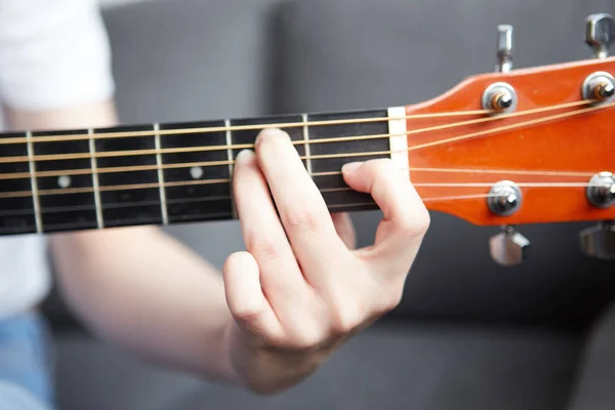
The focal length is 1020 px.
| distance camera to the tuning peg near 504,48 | 45.5 cm. |
